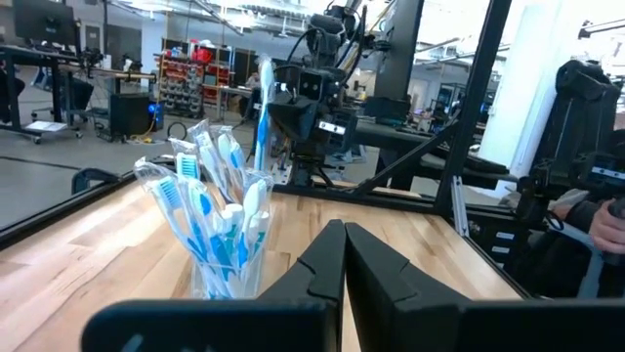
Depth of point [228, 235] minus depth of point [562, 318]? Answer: Around 268 millimetres deeper.
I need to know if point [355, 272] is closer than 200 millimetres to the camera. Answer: yes
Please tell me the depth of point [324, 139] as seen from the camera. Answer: 497 millimetres, roughly.
